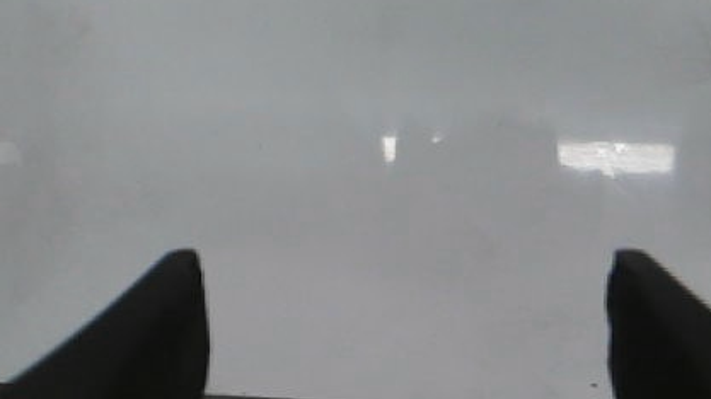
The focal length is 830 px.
Is the whiteboard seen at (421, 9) left or right of the gripper, and by how much?
right 4 millimetres
Tool tip moves 90 millimetres along its heading. Still short of the whiteboard afterwards?
(A) No
(B) Yes
B
